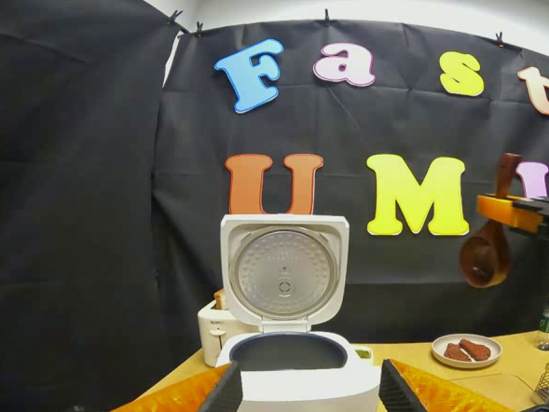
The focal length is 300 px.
Question: Report the point-to-point distance between point (x=142, y=295) and point (x=427, y=160). (in mm) No need to be exact.
Answer: 1056 mm.

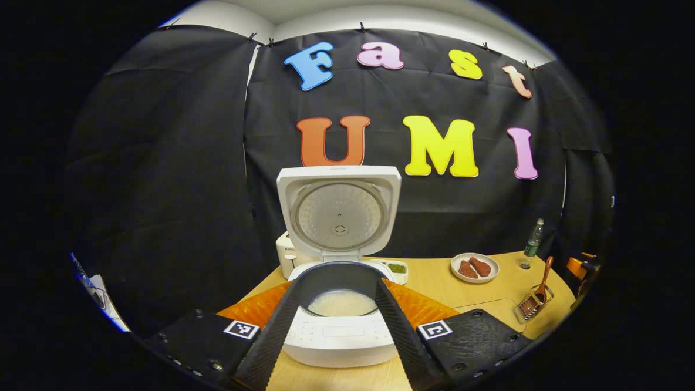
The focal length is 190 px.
Question: Report the point-to-point distance between point (x=346, y=188) and point (x=456, y=81). (in mm) No need to be exact.
Answer: 868 mm.

